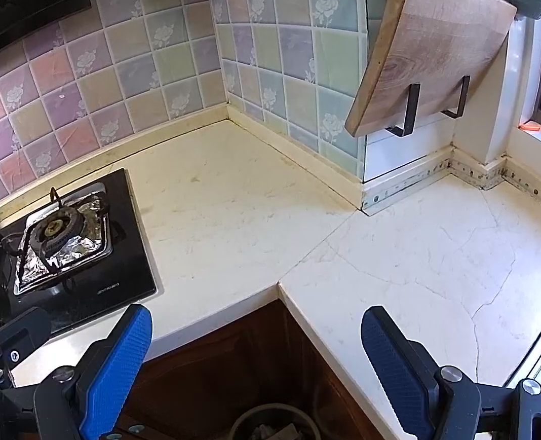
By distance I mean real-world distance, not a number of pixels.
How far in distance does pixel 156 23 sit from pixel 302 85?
0.43m

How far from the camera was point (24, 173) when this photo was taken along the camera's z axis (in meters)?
0.63

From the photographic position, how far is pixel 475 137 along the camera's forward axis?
20.10 inches

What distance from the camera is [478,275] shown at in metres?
0.38

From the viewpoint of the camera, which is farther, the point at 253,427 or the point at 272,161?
the point at 253,427

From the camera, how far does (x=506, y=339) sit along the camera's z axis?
0.994 feet

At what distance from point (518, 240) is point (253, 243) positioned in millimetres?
466

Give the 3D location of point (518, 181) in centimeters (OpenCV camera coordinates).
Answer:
(54.1, -8.9, 51.7)

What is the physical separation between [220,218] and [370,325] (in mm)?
438

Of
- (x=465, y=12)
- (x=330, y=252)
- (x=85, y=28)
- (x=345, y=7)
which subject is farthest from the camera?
(x=85, y=28)

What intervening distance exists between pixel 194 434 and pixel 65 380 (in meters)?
0.89

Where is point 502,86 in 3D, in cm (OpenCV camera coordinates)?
(42.2, -24.4, 40.9)

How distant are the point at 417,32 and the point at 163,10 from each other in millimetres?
627

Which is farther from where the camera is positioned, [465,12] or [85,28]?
[85,28]

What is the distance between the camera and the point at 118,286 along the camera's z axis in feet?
1.39

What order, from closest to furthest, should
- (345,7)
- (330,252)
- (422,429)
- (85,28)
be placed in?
(422,429) → (345,7) → (330,252) → (85,28)

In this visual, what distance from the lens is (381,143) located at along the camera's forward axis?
463mm

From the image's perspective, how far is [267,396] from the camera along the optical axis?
761 mm

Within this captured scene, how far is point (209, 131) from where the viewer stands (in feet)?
2.61

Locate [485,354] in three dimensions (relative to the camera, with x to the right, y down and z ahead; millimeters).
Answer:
(272, 163, 295)

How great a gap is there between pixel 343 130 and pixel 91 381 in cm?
47.6

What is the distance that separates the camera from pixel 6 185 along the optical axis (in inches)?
24.23

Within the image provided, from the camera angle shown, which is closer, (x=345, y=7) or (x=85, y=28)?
(x=345, y=7)
